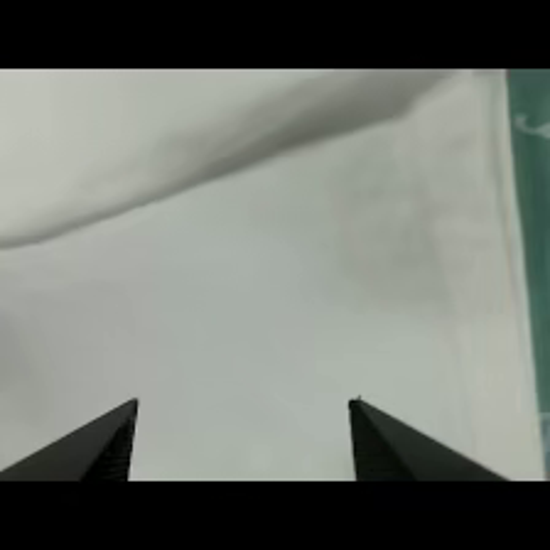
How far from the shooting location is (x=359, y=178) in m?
0.202

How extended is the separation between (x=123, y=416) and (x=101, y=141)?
0.153 metres

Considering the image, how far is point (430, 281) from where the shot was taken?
0.197 m

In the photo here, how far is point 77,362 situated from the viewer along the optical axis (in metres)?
0.342

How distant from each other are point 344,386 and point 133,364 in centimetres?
12.9

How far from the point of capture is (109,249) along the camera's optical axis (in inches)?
11.59

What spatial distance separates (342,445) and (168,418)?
0.106 meters

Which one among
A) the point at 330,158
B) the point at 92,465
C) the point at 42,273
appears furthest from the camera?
the point at 42,273

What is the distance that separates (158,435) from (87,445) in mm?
169

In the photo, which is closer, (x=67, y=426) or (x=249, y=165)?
(x=249, y=165)

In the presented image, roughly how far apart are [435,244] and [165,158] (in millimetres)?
126

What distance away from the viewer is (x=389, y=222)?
0.657 feet

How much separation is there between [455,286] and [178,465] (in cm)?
18.9

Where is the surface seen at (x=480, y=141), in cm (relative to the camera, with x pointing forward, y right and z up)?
(17.6, 7.5, 5.1)

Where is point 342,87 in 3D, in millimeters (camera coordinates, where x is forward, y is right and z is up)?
(196, 36, 76)

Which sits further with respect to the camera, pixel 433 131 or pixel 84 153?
pixel 84 153

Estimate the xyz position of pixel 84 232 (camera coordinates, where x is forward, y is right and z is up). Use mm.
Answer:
(302, -83, 39)

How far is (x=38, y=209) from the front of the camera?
0.318 metres

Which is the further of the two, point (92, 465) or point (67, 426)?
point (67, 426)

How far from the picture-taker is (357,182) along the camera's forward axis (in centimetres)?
20.3

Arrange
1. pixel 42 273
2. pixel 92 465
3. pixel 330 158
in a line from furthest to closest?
pixel 42 273 > pixel 330 158 > pixel 92 465

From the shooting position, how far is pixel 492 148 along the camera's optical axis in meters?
0.174

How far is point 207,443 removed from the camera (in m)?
0.295
